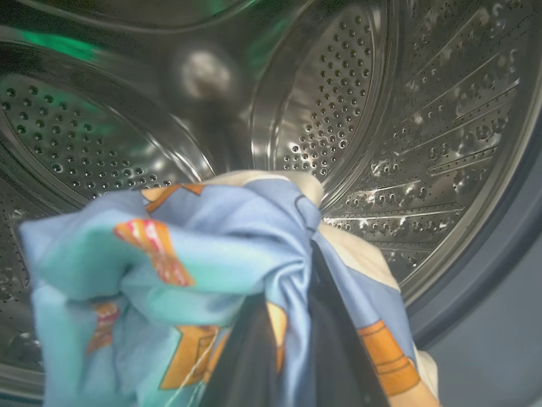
measured depth of the steel drum located at <390, 113> ... 381 mm
which farther the surface at <73, 30> vs the surface at <171, 141> ... the surface at <171, 141>
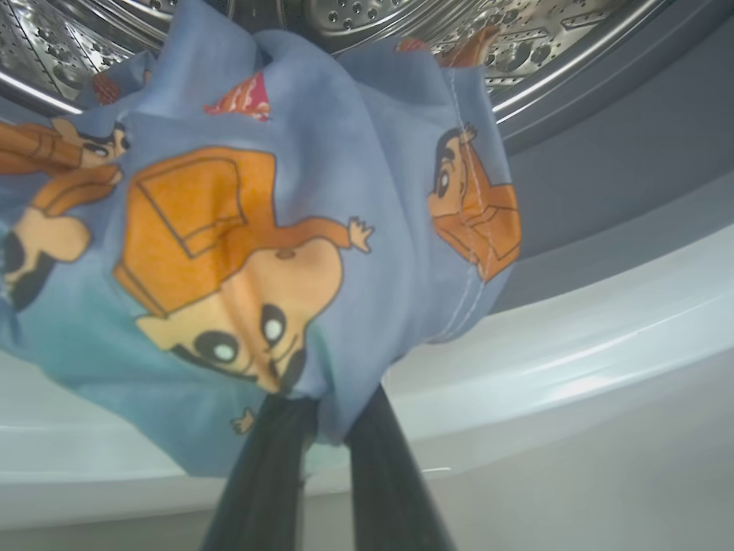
measured depth of the surface at <600, 164> ... 131 mm
which farther the surface at <653, 317> vs the surface at <690, 147> ... the surface at <653, 317>
